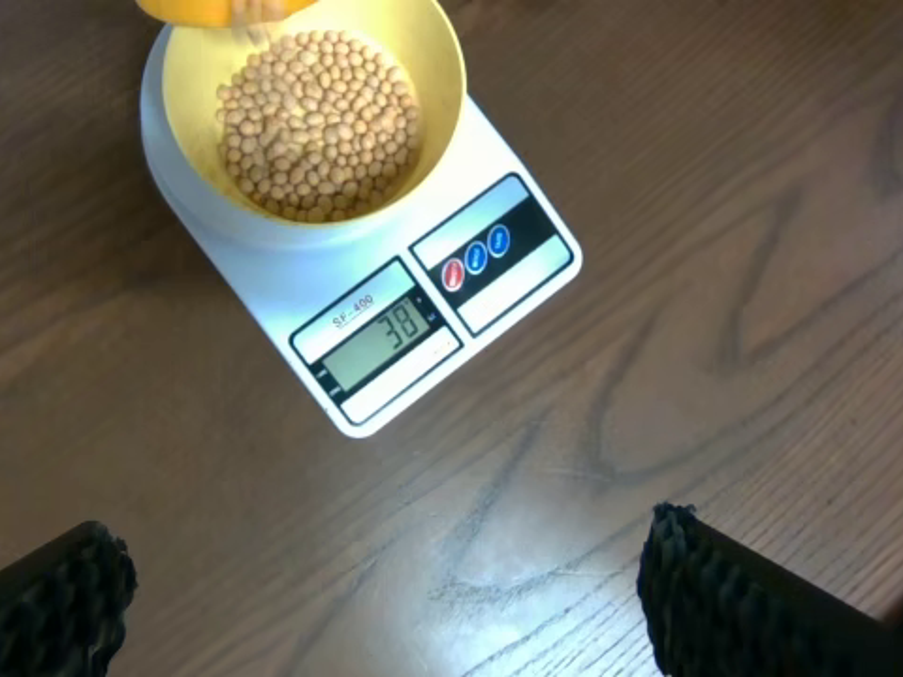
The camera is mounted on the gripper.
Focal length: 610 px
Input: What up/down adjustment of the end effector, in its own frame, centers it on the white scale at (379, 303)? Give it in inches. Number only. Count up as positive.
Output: -1.7
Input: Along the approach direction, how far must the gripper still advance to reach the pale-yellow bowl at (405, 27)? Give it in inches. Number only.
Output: 8.9
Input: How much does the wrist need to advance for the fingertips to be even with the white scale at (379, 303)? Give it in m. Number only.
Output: 0.202
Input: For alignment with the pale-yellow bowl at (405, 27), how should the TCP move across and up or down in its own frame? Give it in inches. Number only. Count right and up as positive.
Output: (0.3, 3.1)
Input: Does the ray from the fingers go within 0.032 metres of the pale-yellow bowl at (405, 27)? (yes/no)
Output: No
